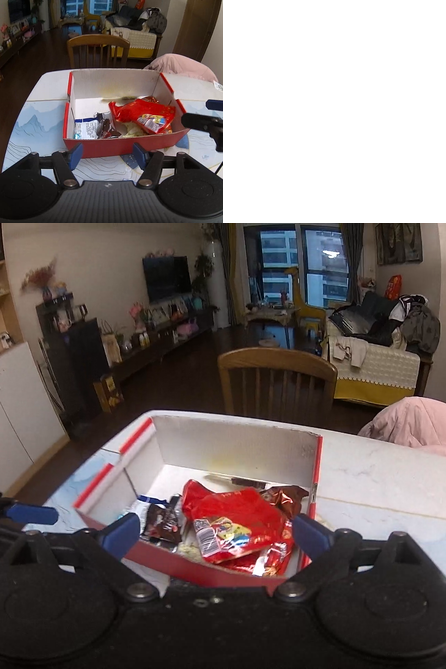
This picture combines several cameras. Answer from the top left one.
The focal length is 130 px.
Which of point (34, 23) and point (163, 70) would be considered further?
point (34, 23)

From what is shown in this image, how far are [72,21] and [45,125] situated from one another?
3.337m

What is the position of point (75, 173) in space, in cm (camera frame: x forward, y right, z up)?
(27.0, -8.5, -14.8)

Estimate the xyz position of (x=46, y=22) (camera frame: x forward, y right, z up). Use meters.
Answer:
(3.208, -2.189, 3.093)

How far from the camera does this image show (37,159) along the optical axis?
0.079 meters

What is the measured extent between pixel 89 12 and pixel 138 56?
129.35 inches

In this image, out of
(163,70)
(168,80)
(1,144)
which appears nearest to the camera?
(168,80)

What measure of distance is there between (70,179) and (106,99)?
1.241ft

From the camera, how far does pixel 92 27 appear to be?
3620mm

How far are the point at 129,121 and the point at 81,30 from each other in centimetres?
359.8

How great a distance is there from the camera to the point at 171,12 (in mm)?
1405

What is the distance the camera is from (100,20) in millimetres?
3519

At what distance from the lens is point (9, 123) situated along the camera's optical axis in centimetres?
113.5

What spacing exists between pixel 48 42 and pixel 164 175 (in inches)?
139.56

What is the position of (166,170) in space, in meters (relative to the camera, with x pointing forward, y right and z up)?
(0.289, 0.145, -0.154)

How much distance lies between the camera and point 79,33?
9.791 feet

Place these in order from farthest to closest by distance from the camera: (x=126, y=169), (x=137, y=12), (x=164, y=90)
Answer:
(x=137, y=12) > (x=164, y=90) > (x=126, y=169)

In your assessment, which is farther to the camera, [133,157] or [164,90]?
[164,90]

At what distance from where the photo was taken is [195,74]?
2.321 ft

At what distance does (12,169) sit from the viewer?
0.057 meters

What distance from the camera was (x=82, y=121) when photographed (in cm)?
34.6

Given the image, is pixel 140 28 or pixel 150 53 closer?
pixel 140 28

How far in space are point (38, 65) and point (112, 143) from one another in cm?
229.3
